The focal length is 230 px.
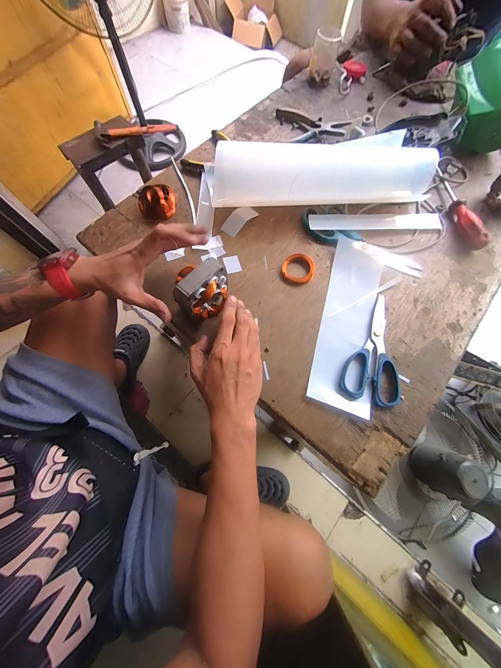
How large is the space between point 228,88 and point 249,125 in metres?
1.79

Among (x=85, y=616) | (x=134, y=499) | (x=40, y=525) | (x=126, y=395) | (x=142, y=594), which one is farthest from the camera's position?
(x=126, y=395)

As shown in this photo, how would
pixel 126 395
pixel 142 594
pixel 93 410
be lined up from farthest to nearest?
pixel 126 395 > pixel 93 410 > pixel 142 594

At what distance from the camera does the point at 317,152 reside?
1.253 feet

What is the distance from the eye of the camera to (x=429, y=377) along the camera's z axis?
356 millimetres

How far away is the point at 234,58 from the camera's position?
1.83 metres

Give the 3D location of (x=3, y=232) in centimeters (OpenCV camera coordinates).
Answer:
(-87.2, -35.7, 81.8)

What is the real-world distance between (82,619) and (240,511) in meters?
0.17

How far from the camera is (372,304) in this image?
0.39 metres

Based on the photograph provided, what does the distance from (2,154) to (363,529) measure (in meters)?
2.10

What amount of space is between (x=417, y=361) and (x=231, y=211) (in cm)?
41.2

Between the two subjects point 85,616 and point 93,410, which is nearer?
point 85,616

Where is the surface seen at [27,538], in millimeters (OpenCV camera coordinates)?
(-226, 207, 235)

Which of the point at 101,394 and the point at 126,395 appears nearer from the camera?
the point at 101,394

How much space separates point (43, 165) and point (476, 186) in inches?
71.63

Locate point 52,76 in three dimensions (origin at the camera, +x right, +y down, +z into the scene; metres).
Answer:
(-0.918, -1.194, 1.074)

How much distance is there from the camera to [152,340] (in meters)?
0.88

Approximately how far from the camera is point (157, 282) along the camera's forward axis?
0.40m

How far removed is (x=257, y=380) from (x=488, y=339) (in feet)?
4.52

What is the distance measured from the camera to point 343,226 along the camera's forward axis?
425 millimetres

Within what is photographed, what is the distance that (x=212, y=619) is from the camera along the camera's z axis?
0.713ft

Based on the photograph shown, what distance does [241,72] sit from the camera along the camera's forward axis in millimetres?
1758

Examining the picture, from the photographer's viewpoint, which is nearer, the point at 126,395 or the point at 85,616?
the point at 85,616
